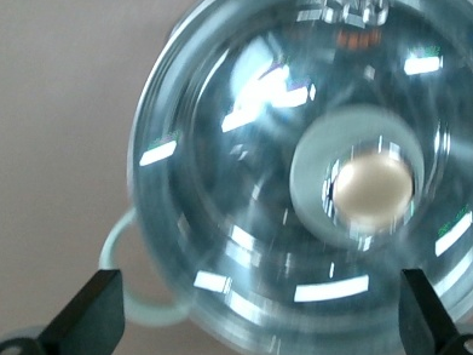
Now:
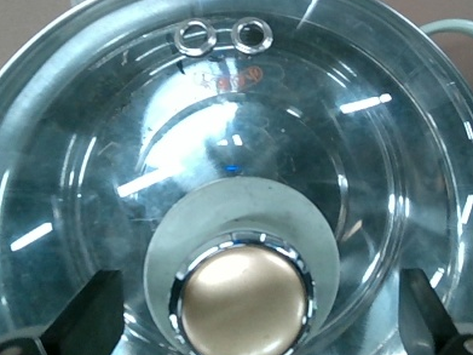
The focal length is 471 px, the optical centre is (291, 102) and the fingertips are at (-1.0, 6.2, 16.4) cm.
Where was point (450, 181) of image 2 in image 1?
out of view
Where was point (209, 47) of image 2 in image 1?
[344, 12]
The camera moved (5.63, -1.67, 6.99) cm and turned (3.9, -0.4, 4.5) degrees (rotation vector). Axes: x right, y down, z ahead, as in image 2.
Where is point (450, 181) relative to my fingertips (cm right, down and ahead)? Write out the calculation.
Match in image 1: out of view, so can't triangulate
Depth ≈ 21.3 cm
Right of the camera = (x - centre x) · depth / focal length = (450 - 291) · 21.3 / 471 = 7.2 cm
Down from the camera = (y - centre y) · depth / focal length = (181 - 102) · 21.3 / 471 = 3.6 cm
Offset = (right, down, depth) - fingertips = (7.2, 3.6, 21.3) - (-1.0, 6.2, 16.4) = (8.2, -2.6, 4.9) cm
Between the fingers? no
